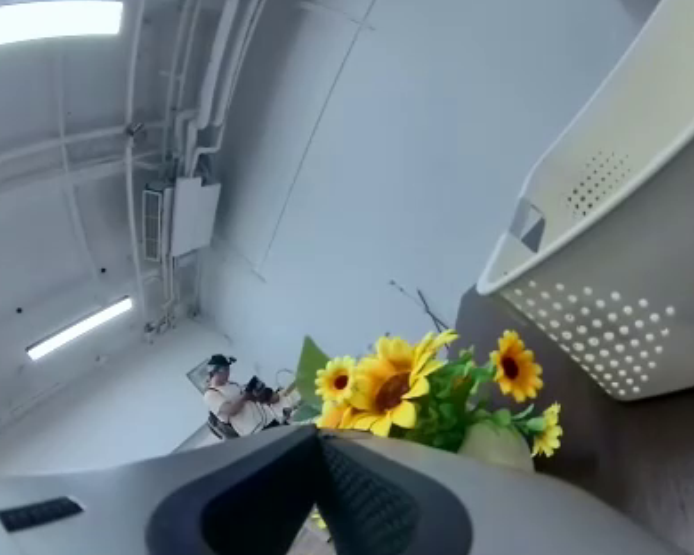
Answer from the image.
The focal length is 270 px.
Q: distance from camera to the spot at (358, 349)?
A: 262.5 centimetres
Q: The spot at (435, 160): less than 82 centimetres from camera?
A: No
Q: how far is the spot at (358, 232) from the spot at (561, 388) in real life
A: 195.5 centimetres
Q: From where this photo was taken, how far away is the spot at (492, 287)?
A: 15.0 centimetres
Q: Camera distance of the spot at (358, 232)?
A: 210.5 centimetres
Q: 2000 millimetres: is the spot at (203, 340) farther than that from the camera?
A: Yes
